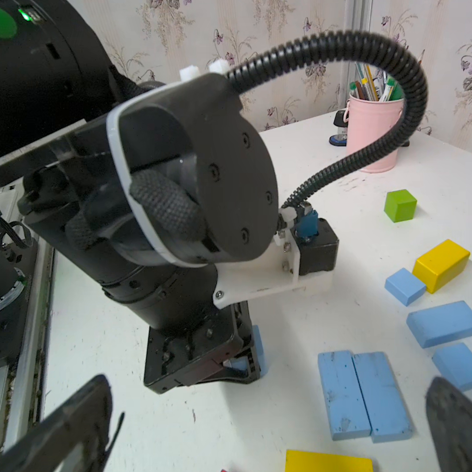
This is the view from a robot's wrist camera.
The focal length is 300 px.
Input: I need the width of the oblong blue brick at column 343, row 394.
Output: 1.2 inches
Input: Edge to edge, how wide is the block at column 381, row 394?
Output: 1.2 inches
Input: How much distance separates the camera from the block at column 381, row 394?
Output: 9.5 inches
